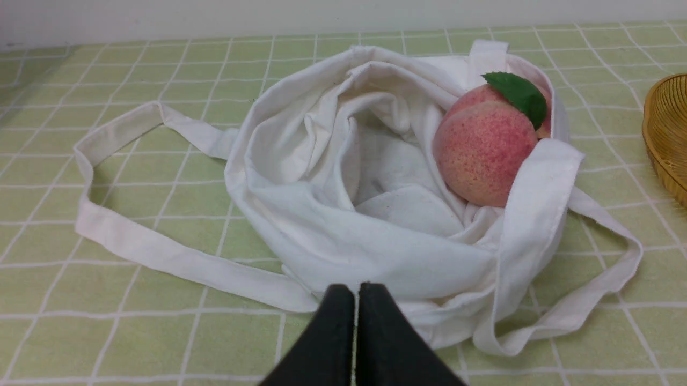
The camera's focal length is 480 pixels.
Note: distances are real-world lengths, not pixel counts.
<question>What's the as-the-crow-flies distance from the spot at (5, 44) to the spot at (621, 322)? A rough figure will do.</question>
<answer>26in</answer>
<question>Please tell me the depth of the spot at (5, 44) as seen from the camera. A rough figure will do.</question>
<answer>22in</answer>
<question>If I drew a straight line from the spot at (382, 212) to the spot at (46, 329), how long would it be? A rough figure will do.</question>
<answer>8in</answer>
